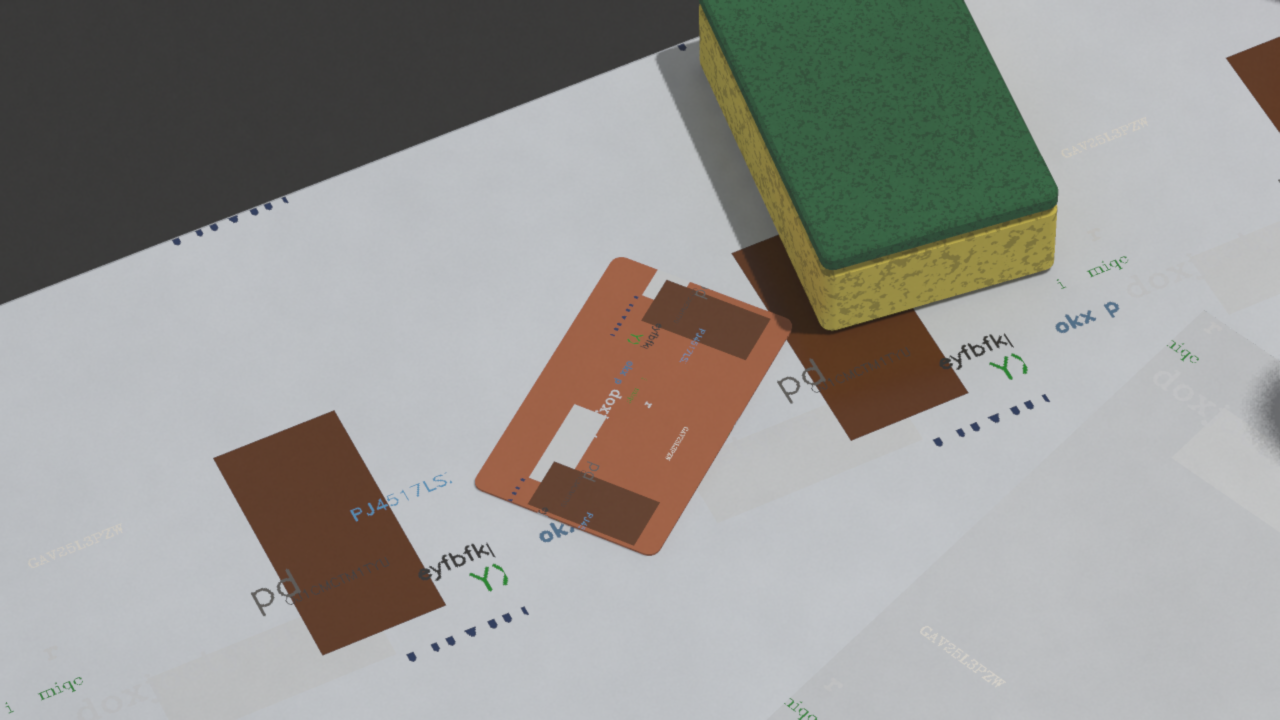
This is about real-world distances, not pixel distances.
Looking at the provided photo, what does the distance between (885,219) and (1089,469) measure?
85 mm

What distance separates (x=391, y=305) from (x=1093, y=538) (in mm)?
202

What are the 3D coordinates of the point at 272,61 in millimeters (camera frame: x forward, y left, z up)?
(2510, 153, 125)

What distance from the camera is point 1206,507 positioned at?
157.4 cm

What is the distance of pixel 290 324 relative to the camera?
63.63 inches

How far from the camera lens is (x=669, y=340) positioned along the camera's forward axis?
1.61m

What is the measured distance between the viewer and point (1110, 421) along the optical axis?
159.2cm

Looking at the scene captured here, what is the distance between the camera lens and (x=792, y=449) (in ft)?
5.21

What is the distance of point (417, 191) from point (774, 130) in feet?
0.34

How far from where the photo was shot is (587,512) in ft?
5.17

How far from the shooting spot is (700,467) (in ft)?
5.20

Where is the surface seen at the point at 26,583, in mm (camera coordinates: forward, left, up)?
(1566, 160, -58)

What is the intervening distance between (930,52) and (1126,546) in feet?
0.50

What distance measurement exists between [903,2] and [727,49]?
51 millimetres

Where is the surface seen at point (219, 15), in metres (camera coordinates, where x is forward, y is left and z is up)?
(2.526, 0.177, 0.145)

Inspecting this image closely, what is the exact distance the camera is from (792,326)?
5.292ft

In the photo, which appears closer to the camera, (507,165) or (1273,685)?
(1273,685)

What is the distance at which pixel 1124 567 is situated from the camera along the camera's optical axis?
1563mm

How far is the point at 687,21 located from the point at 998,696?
1.01 metres
